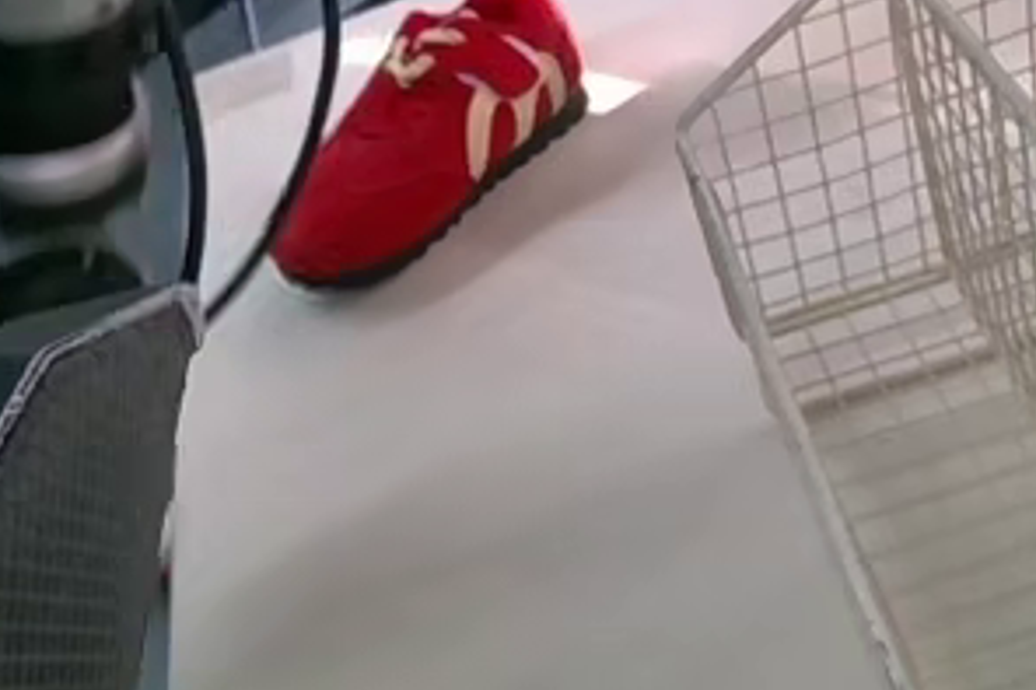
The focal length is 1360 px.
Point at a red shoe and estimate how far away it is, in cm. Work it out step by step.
Location: (474, 92)
Edges: (371, 82), (474, 201)
Size in the image = sqrt((474 - 371)^2 + (201 - 82)^2) = 157 px
Actual size ≈ 6.7 cm
Depth = focal length * actual size / size in the image = 1360 * 6.7 / 157 = 58.0 cm
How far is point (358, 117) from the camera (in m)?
0.57
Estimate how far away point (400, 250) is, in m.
0.54
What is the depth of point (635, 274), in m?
0.50
